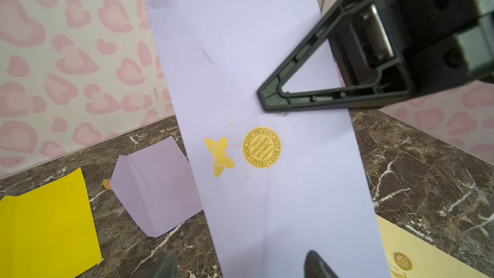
[request] If the gripper traveled in a straight line from the camera to each object, which trip would be shorter, the gold butterfly or the purple envelope at 152,181?
[reply] the gold butterfly
[request] Flicking between left and right images of a stereo camera here, which would appear to jump more: the round gold seal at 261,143 or the purple envelope at 152,181?
[reply] the round gold seal
[request] A bar sliding in from the right side of the image would reach which one last, the purple envelope at 152,181 or the round gold seal?
[reply] the purple envelope
[request] If we cropped this photo down to only its right half, would the purple envelope at 152,181 still be in it?
[reply] no
